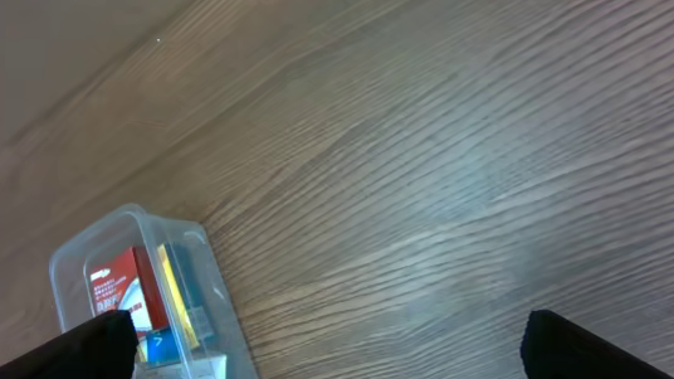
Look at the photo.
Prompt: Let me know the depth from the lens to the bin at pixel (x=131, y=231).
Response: 15.5 inches.

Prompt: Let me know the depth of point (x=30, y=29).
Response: 23.8 inches.

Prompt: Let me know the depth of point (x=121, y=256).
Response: 16.1 inches.

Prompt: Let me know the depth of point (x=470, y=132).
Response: 14.4 inches.

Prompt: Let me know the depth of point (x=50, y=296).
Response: 21.3 inches.

